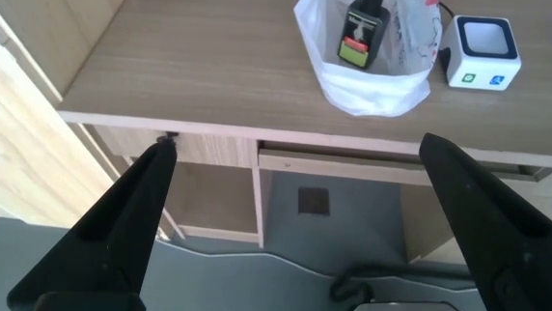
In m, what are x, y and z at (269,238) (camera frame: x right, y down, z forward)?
(-0.020, 0.281, 1.074)

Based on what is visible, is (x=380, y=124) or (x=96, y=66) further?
(x=96, y=66)

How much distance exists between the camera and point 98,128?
0.520 meters

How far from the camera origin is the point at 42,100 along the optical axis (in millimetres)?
465

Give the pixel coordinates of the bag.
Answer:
(369, 72)

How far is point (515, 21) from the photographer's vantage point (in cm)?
63.2

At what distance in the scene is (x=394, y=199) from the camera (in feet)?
3.813

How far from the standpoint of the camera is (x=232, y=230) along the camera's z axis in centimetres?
95.8

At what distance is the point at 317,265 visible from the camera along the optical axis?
102.8 cm

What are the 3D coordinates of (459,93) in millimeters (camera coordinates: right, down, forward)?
(296, -100, 518)

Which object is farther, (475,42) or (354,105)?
(475,42)

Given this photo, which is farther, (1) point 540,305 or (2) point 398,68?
(2) point 398,68

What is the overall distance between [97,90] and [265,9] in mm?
346

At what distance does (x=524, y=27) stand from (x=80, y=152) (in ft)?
2.876

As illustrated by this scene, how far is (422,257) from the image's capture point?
37.14 inches

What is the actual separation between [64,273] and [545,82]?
0.700 metres

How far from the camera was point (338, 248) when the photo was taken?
105.8 centimetres

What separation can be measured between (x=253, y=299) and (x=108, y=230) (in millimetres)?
974
